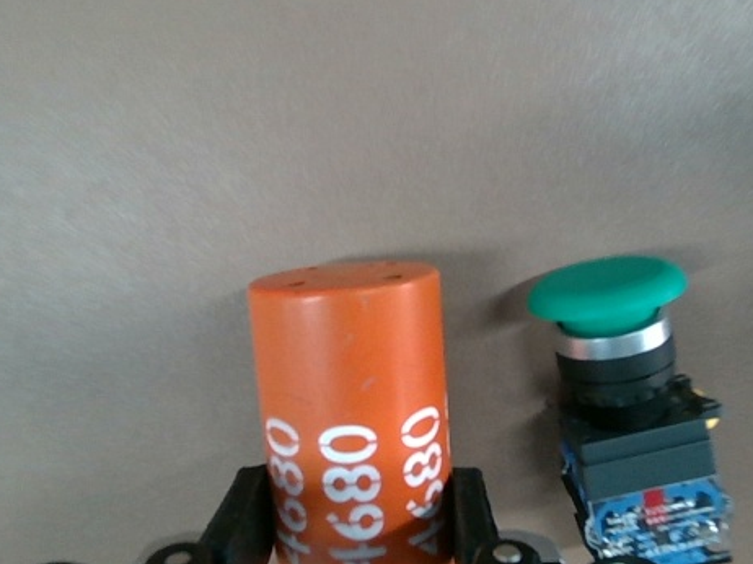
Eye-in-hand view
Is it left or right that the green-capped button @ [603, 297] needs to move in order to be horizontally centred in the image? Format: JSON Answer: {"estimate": "left"}
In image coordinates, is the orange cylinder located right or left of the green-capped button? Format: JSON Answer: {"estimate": "left"}
